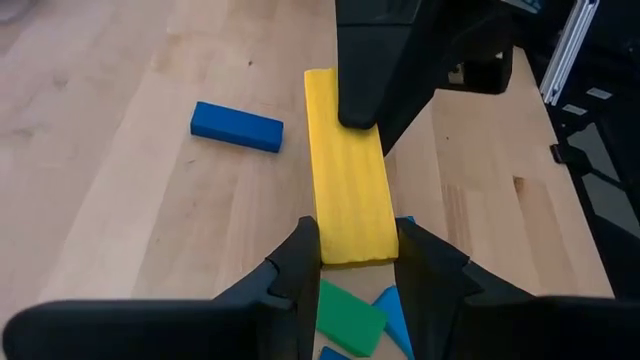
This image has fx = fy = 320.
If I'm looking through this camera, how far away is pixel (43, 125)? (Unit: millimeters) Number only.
227
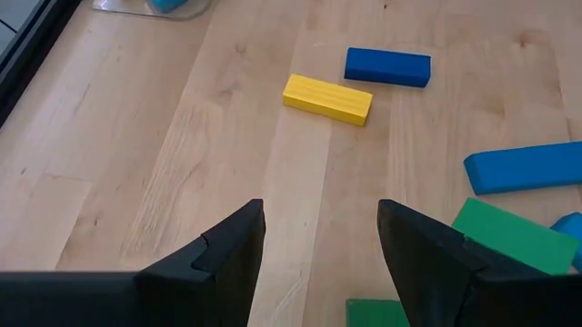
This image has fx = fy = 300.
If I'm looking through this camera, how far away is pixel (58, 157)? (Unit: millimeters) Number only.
252
